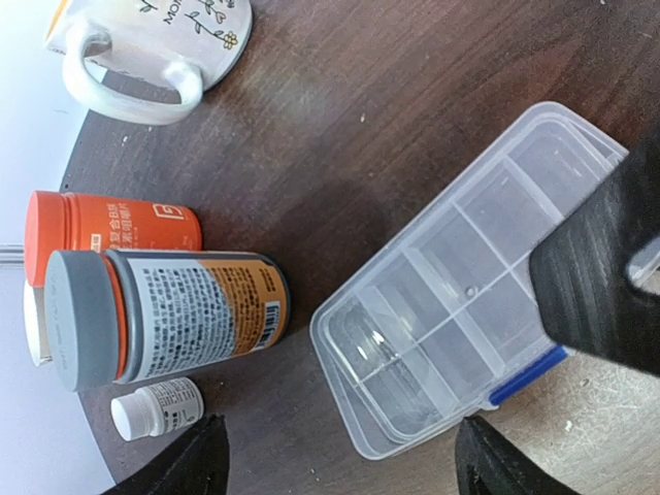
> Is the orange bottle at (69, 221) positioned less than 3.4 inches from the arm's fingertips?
No
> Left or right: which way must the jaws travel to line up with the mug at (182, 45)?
Left
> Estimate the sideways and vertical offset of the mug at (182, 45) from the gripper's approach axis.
9.4 centimetres to the left, then 13.3 centimetres up
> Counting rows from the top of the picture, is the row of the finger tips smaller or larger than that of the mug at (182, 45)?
Larger
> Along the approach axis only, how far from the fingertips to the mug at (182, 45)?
About 13.6 centimetres
